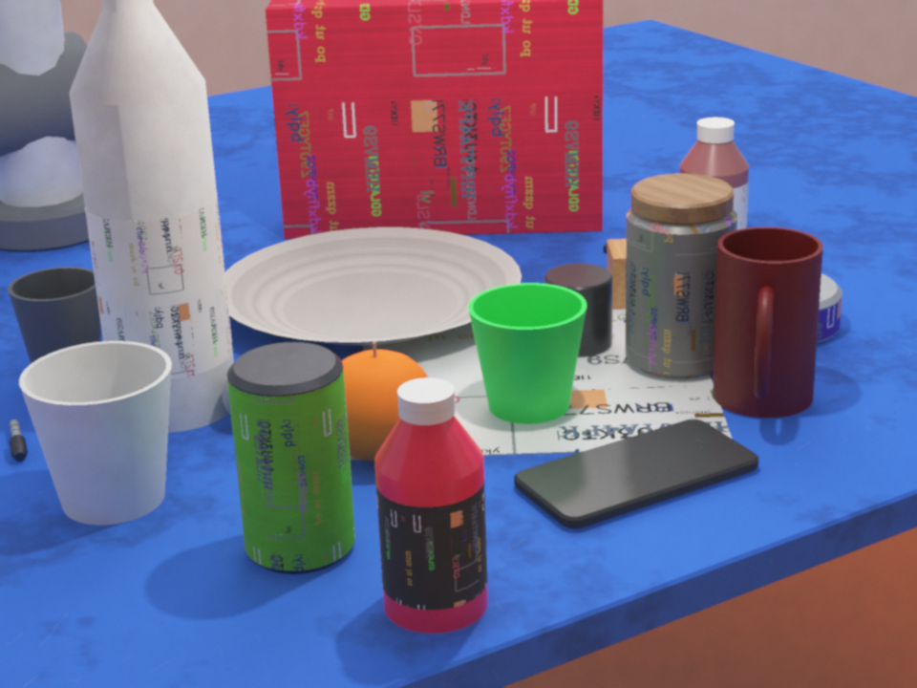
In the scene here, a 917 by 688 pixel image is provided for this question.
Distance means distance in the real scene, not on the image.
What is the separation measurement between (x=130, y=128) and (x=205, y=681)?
14.45 inches

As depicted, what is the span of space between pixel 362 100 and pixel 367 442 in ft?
1.526

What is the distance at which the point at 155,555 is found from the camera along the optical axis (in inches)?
37.14

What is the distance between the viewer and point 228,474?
40.65 inches

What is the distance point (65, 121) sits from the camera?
1.410 m

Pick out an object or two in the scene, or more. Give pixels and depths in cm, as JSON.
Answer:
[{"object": "jar", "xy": [674, 272], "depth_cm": 109.8}, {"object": "can", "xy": [292, 457], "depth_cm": 88.3}]

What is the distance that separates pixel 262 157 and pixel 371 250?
0.355 meters

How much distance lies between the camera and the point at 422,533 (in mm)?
834

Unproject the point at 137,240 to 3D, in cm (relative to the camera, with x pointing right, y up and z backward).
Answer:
(-21.0, 6.8, -103.2)

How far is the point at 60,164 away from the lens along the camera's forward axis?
1.431 meters

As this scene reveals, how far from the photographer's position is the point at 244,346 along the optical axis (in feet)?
4.002

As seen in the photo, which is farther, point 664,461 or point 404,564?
point 664,461

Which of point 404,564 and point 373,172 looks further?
point 373,172

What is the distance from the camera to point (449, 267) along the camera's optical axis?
132.8cm

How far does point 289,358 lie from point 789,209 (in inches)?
27.70

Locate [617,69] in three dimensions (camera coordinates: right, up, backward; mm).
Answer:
(197, 340, -1951)

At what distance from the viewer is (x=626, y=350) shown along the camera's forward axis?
1159 millimetres

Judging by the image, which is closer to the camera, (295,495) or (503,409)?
(295,495)
